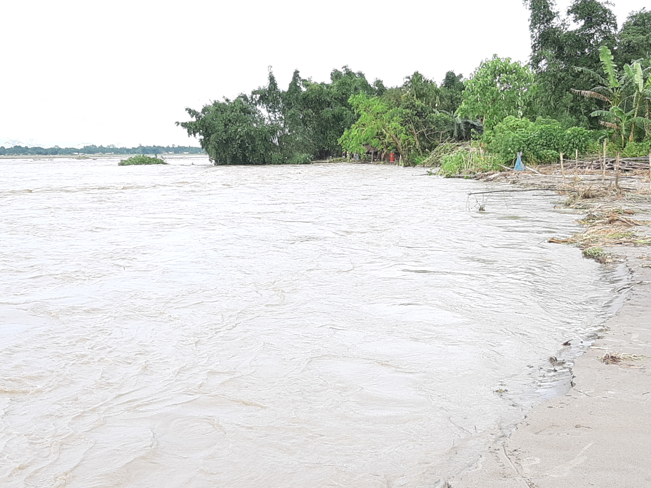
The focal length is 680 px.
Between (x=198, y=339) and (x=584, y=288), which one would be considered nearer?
(x=198, y=339)

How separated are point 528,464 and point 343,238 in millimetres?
8345

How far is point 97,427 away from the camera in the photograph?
353cm

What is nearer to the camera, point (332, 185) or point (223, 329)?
point (223, 329)

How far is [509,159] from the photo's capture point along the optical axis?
28205 mm

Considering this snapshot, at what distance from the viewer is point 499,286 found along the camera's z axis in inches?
274

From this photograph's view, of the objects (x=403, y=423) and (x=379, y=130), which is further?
(x=379, y=130)

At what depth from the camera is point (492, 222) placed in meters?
13.3

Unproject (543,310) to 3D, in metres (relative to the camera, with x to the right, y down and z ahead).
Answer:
(1.90, 0.58, 5.88)

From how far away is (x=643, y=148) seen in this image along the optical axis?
2327 cm

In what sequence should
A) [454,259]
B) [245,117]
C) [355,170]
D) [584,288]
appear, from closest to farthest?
[584,288]
[454,259]
[355,170]
[245,117]

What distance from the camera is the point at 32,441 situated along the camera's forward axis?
337cm

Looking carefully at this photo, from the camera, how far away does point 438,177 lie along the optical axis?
31.5 metres

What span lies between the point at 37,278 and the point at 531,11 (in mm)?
29763

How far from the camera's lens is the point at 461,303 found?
20.3 ft

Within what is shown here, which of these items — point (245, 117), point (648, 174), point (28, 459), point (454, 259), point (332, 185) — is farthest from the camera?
point (245, 117)

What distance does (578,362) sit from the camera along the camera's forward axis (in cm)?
425

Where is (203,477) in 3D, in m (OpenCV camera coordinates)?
(-0.53, 1.01, 2.94)

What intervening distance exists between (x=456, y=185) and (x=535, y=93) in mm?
11847

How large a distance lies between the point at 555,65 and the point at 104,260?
2750 cm

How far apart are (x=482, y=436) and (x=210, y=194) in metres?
20.6

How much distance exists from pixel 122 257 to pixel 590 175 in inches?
683

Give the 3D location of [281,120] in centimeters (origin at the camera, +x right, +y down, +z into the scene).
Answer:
(-389, -1091, 6053)
